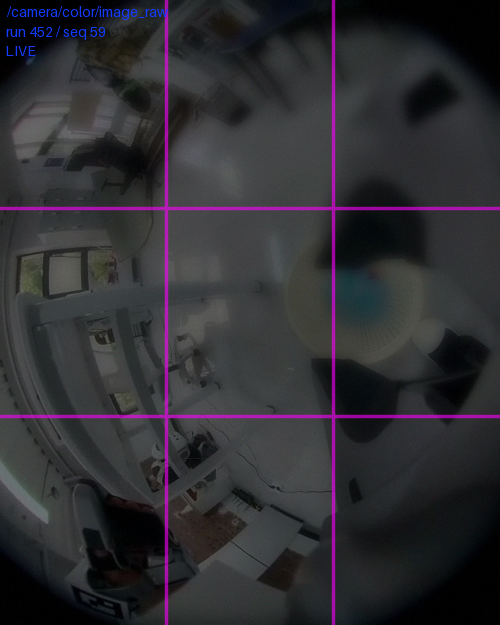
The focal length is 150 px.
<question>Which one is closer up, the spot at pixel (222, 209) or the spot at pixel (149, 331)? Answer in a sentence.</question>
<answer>The closer one is the spot at pixel (222, 209).</answer>
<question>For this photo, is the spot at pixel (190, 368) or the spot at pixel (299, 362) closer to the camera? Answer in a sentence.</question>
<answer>The spot at pixel (299, 362) is closer.</answer>
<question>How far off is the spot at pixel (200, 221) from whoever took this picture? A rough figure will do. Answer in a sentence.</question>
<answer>I'd say 934 millimetres.</answer>
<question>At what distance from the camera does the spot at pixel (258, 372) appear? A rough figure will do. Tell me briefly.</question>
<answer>817 millimetres, roughly.</answer>
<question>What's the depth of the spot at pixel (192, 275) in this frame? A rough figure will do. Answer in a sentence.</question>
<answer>The camera is 1099 millimetres from the spot at pixel (192, 275).</answer>
